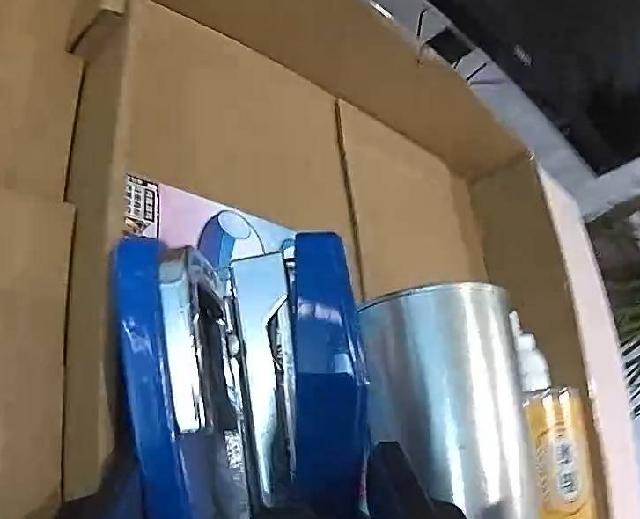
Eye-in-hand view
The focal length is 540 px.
Could you estimate how far pixel [635, 251] is from the camera? [centimeters] Around 125.6 centimetres.
Estimate the distance that separates pixel [635, 251] and pixel [577, 15]. [centimeters] Around 72.8 centimetres.
What distance is there between pixel [630, 481] and pixel [633, 46]? [centimeters] Around 73.7 centimetres.
which of pixel [326, 447] and pixel [633, 230] does the camera see from farther away Pixel [633, 230].
